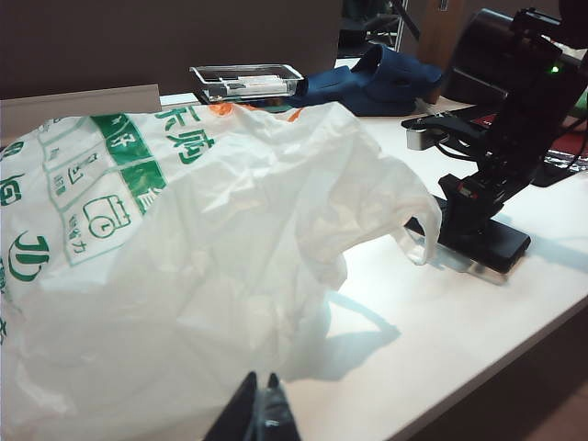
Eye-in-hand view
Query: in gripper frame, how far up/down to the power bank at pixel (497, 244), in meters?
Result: 0.158 m down.
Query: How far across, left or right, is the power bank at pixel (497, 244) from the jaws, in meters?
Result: 0.214 m right.
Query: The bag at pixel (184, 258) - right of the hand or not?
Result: No.
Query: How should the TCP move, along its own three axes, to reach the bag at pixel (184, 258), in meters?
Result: 0.054 m left / 0.045 m down / 0.119 m forward.
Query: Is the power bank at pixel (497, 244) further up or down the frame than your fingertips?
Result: Up.
